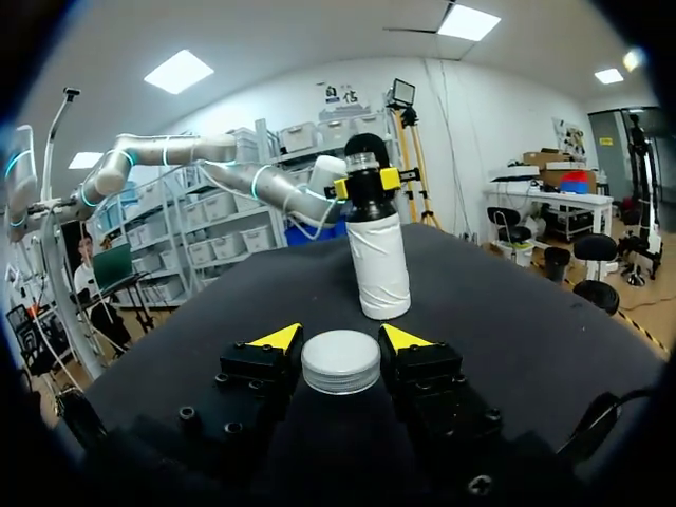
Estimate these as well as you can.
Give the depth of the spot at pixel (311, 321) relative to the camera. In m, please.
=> 0.300 metres
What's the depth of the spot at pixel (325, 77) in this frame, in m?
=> 2.007 metres
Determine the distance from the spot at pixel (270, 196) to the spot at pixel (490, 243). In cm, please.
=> 215.0 centimetres
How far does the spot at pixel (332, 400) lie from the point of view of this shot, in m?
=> 0.156 metres
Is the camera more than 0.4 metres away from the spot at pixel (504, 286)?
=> No
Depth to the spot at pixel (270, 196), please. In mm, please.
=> 535 millimetres
